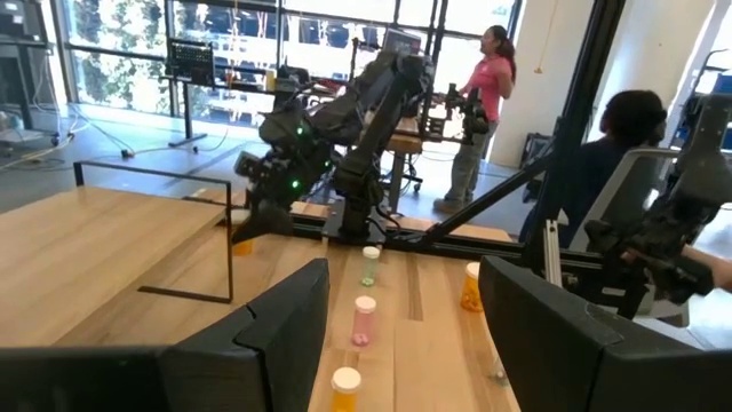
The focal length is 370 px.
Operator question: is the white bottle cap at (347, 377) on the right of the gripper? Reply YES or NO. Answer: NO
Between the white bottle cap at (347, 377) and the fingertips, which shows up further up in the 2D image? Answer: the fingertips
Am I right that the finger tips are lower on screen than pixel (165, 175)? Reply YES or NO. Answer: YES
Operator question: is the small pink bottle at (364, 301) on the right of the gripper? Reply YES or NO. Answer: NO
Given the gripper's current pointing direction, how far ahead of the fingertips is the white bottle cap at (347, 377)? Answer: 18.0 cm
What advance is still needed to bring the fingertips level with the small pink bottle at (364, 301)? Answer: 31.0 cm
